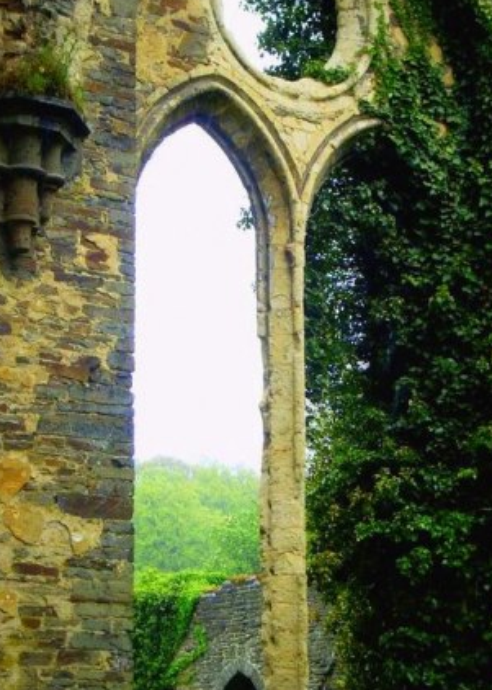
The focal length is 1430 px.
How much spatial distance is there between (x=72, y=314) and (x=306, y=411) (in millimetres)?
2896

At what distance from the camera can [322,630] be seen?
47.2 ft

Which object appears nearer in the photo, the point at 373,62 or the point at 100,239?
the point at 100,239

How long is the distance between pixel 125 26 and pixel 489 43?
10.7ft

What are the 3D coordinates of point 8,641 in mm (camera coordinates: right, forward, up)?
(-1260, 7667, -1579)

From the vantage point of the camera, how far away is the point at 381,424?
34.3ft

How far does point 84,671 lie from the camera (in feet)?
25.7

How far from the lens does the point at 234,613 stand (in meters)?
16.1

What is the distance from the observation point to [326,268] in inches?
438

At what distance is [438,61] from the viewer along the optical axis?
1131cm

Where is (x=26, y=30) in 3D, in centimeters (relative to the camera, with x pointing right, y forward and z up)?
(-129, 854, 186)

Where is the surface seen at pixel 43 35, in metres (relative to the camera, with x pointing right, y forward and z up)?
(-1.20, 8.58, 1.84)

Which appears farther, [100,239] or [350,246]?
[350,246]

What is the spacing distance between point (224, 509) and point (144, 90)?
4615 cm

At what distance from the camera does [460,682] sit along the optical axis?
9.44 m

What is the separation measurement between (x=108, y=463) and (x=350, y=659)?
9.99 ft

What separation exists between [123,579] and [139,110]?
3.31m

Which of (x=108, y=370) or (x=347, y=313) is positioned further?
(x=347, y=313)

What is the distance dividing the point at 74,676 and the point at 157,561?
4251 cm

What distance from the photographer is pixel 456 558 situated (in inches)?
377

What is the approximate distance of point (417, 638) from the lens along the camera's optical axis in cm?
957
